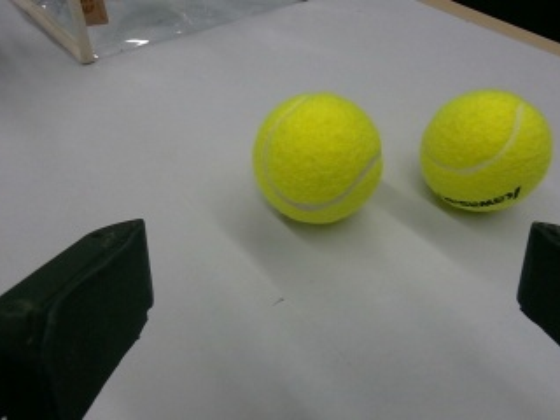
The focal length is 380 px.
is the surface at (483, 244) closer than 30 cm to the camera Yes.
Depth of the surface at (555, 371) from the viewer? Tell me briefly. 16.1 cm.
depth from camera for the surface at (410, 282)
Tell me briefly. It's 18.9 cm away.
